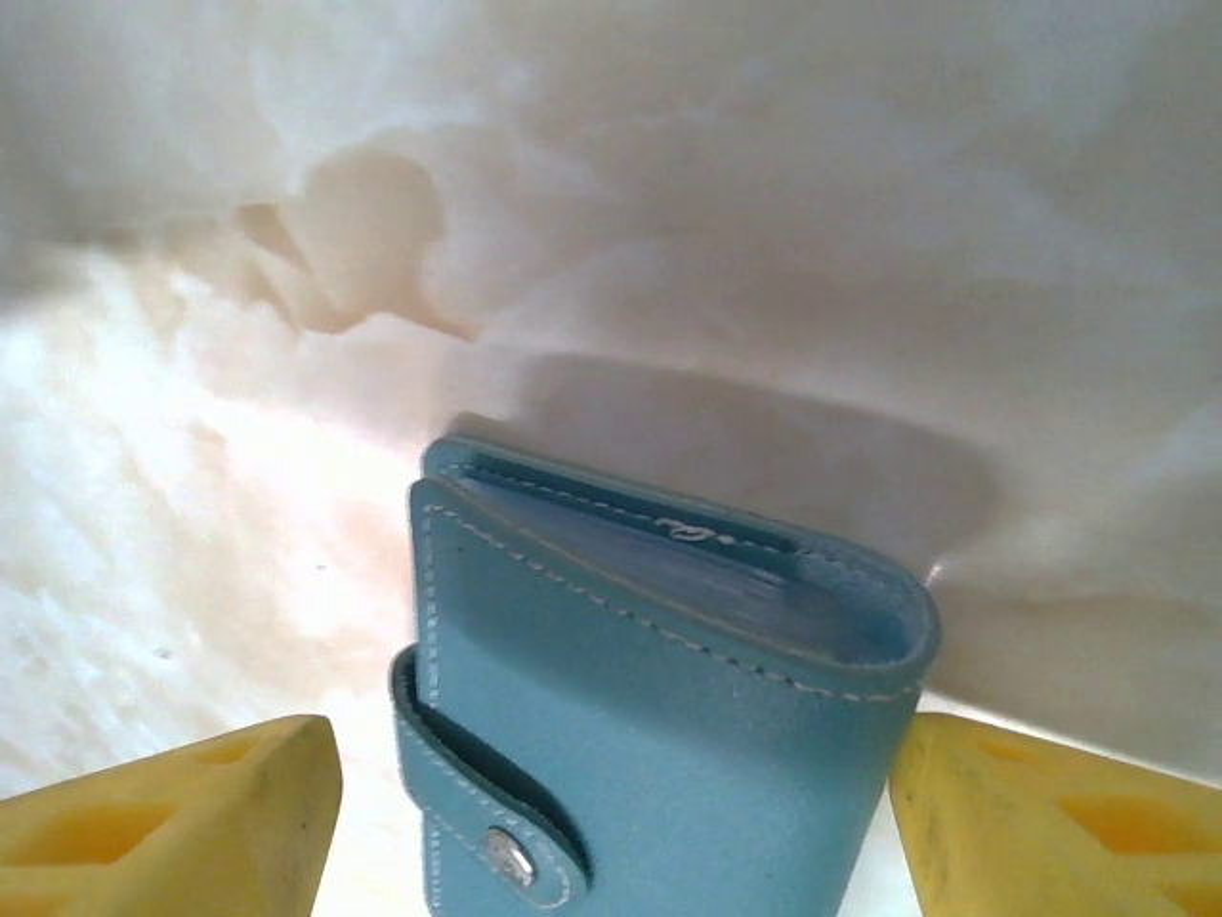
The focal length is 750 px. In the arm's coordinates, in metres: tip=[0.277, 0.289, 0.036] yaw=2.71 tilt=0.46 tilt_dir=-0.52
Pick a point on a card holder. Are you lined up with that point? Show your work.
Card holder: pixel (650, 726)
Where the gripper would land: (622, 741)
Offset right in the image ≈ 0.004 m
Offset up in the image ≈ 0.004 m
Image right, in the arm's axes = (cos(yaw), sin(yaw)) = (cos(2.71), sin(2.71)) = (-0.908, 0.418)
Image up, in the arm's axes = (-sin(yaw), cos(yaw)) = (-0.418, -0.908)
Move = offset right × image right + offset up × image up = 0.004 × (-0.908, 0.418) + 0.004 × (-0.418, -0.908) = (-0.005, -0.002) m
New position = tip + move = (0.277, 0.289) + (-0.005, -0.002) = (0.272, 0.287) m
Length of the move = √((-0.005)² + (-0.002)²) = 0.005 m
Lined up (within 0.02 m)? 0.005 < 0.02, so yes
